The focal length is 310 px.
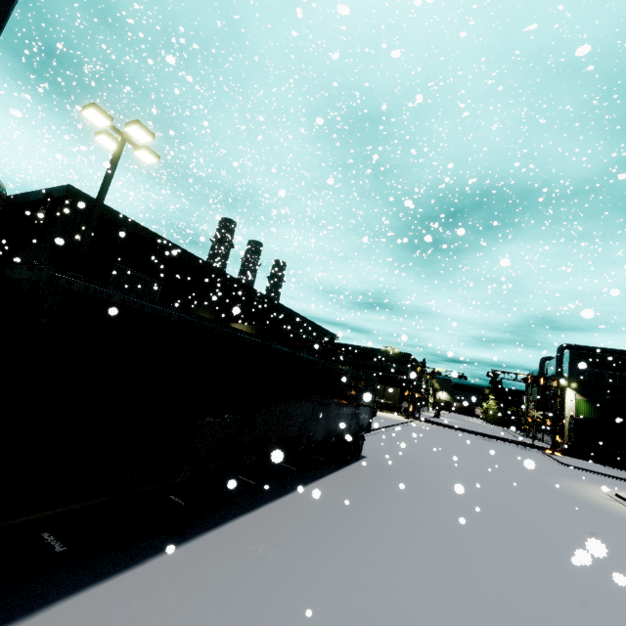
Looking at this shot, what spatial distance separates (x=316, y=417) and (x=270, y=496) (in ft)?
8.79

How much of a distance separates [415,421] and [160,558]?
151 ft

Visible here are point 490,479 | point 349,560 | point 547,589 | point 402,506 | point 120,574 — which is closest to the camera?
point 120,574

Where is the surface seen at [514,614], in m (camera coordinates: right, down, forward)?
(3.64, 5.46, 5.67)

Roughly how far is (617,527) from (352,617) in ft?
48.9

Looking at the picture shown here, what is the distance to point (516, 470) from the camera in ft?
70.8

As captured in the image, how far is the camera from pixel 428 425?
44.2 m

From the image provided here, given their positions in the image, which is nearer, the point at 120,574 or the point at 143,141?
the point at 120,574

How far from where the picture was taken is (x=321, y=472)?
11734 mm

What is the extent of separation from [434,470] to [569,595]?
9660 mm

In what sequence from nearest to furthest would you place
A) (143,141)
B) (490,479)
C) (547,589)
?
(547,589) < (143,141) < (490,479)

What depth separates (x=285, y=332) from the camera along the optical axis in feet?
85.6

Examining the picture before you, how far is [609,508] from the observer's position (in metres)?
16.1

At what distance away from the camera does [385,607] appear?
5121 mm

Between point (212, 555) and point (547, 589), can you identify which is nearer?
point (212, 555)

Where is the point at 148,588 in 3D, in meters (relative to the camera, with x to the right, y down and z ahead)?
(-2.37, 3.96, 4.50)

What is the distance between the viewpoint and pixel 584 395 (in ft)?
151

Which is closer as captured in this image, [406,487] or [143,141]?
[143,141]

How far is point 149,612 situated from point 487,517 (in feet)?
35.5

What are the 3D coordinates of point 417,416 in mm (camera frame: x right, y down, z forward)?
(19137, 18957, 57500)

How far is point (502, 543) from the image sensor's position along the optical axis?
875 centimetres

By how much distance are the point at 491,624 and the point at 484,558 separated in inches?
108

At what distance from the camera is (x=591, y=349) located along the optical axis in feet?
156
